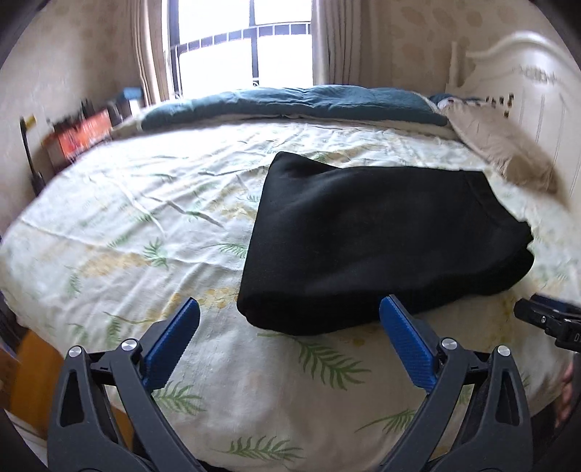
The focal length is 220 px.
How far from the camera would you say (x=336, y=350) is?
14.9 centimetres

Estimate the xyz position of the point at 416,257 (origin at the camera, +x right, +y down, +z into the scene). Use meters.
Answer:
(0.095, 0.017, 0.148)

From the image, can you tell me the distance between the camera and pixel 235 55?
1.341 meters

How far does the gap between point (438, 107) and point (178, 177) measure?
983 millimetres

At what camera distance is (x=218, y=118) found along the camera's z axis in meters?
0.769

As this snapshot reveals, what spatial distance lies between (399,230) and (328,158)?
11.33 inches

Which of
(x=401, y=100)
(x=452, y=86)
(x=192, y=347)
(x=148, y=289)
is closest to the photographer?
(x=192, y=347)

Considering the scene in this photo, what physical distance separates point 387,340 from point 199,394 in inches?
5.87

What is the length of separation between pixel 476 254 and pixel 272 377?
0.633 feet

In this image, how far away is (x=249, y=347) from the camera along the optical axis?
0.152 m

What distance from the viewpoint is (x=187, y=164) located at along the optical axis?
424 millimetres

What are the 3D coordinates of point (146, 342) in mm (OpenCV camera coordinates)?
(-57, 43, 68)

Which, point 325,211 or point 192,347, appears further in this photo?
point 325,211

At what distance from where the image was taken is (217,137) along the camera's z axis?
59.4cm

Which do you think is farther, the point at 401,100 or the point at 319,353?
the point at 401,100

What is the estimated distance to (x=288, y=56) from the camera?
4.266 feet

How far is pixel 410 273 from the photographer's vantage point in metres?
0.136

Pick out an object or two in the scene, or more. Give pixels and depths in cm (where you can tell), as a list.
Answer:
- floral bedsheet [145, 225]: 25.8 cm
- cluttered nightstand [80, 134]
- beige pillow [505, 149]
- barred window [243, 47]
- dark teal duvet [291, 104]: 70.0 cm
- black pants [378, 240]: 16.9 cm
